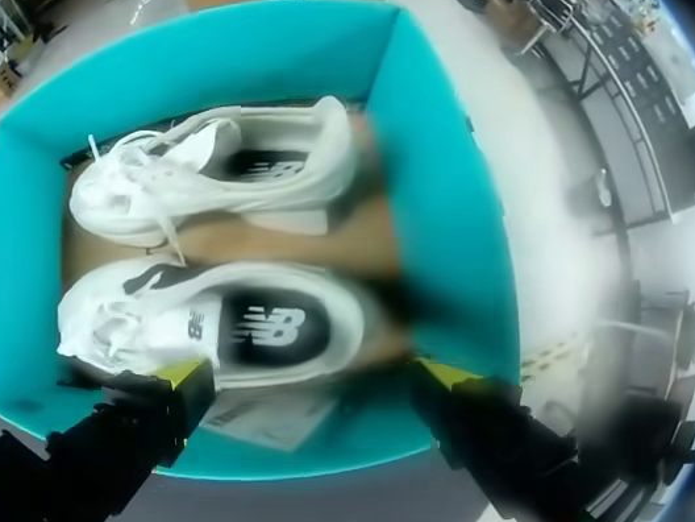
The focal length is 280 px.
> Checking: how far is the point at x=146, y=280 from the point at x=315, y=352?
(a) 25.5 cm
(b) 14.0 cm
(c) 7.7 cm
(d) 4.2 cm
b
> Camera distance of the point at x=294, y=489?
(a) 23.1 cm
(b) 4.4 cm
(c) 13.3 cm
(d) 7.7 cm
a
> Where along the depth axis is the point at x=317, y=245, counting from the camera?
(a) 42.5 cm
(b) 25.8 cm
b
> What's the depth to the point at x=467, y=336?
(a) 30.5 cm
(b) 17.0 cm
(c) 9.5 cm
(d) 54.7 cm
b
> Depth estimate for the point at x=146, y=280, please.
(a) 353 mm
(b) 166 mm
b
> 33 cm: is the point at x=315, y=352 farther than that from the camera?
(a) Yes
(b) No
b
